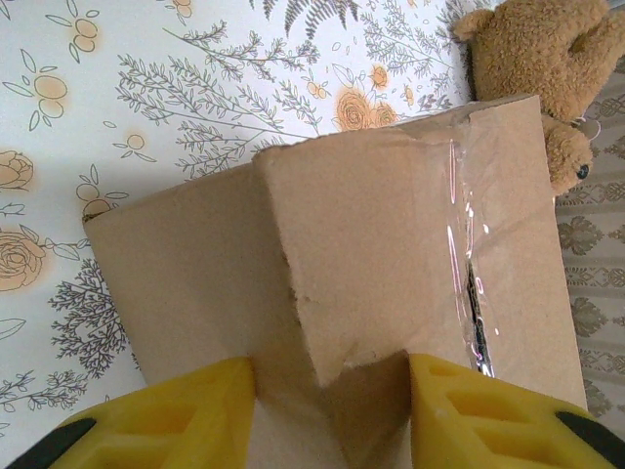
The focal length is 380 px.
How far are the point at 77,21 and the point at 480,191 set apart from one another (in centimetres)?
20.7

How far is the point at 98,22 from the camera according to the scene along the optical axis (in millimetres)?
194

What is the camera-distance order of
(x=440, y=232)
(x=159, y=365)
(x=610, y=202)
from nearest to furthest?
(x=440, y=232)
(x=159, y=365)
(x=610, y=202)

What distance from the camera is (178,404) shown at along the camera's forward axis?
0.072 m

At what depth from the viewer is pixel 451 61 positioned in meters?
0.435

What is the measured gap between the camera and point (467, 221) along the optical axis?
4.40 inches

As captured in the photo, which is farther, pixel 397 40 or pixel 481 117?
pixel 397 40

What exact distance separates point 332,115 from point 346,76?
0.041 metres

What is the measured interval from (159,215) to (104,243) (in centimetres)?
7.4

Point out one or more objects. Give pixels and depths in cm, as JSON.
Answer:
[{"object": "box", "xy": [371, 244], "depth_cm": 8.3}]

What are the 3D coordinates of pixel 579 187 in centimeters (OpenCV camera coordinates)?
(46.2, -8.4, 65.9)

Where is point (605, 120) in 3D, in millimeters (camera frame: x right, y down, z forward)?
(487, -192, 631)

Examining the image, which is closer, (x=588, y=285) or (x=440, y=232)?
(x=440, y=232)

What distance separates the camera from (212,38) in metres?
0.237

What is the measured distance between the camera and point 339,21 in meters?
0.313

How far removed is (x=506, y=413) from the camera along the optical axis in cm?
6.8

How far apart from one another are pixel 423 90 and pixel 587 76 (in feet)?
0.556

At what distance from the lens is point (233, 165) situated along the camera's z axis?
24.3 cm
